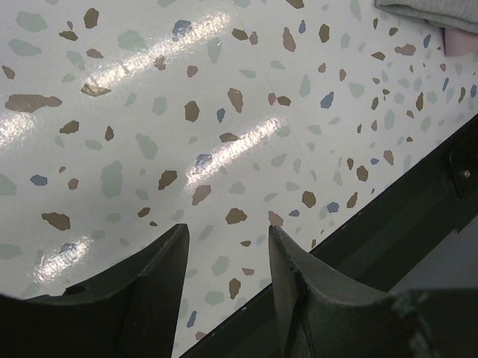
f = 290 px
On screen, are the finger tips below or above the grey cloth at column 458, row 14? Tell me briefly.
In the image, the finger tips are below the grey cloth at column 458, row 14.
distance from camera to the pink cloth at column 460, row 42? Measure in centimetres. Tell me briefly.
31.2 centimetres.
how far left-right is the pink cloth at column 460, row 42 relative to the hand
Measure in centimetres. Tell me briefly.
Around 24.5 centimetres right.
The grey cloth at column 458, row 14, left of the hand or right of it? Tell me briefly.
The grey cloth at column 458, row 14? right.
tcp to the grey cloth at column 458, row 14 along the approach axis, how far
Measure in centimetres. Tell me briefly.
I'd say 24.3 centimetres.
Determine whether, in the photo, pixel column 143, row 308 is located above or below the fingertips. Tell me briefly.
Pixel column 143, row 308 appears below the fingertips in the photo.
